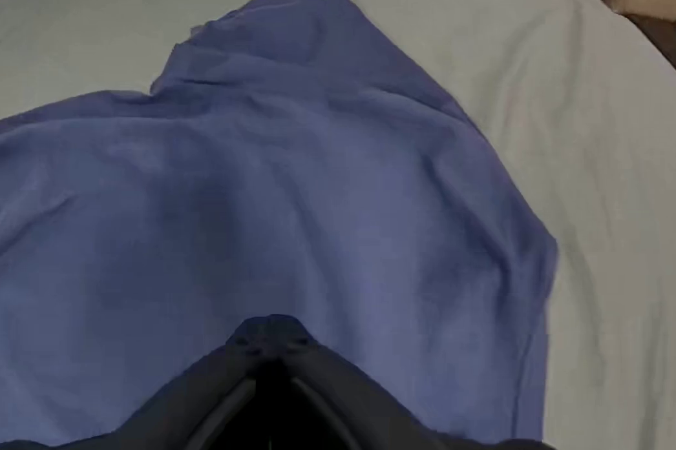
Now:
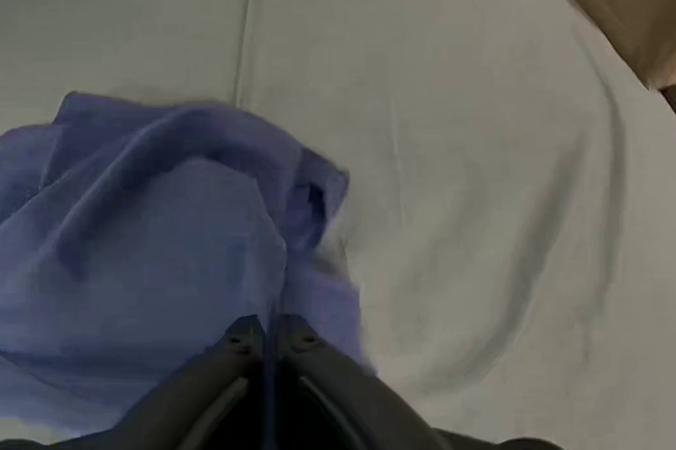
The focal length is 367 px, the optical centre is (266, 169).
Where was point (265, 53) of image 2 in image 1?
out of view
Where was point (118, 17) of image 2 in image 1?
out of view
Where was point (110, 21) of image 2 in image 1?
out of view
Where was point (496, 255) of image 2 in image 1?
[497, 41]
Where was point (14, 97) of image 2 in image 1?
out of view
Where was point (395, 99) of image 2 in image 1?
out of view
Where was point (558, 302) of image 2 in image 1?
[543, 69]
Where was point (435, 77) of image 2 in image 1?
out of view
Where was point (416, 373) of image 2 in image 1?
[456, 78]
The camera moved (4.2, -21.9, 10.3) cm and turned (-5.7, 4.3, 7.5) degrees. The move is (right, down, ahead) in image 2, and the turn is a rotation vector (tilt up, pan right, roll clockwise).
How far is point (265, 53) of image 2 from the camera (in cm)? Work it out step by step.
Match in image 1: out of view, so can't triangulate
Depth: about 26.8 cm
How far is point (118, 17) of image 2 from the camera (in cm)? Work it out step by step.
Match in image 1: out of view, so can't triangulate
Depth: about 32.6 cm
